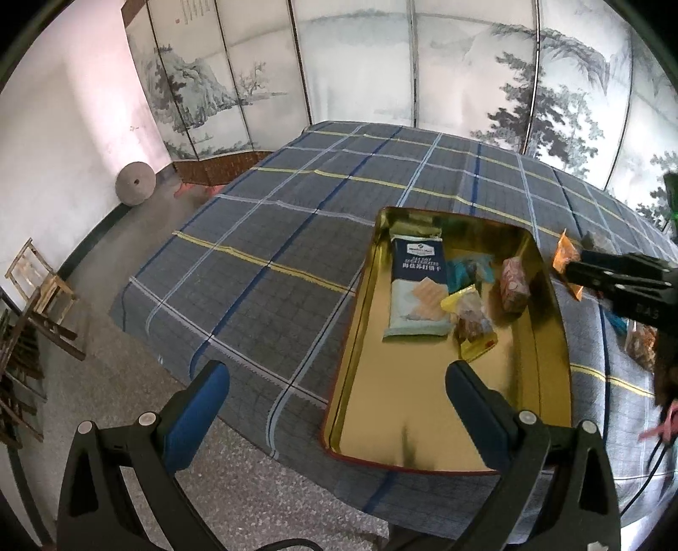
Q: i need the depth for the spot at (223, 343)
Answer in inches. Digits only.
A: 9.3
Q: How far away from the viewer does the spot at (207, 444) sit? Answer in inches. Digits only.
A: 27.7
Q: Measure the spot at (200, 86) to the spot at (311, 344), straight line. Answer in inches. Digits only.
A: 68.2
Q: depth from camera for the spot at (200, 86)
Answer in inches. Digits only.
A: 41.9
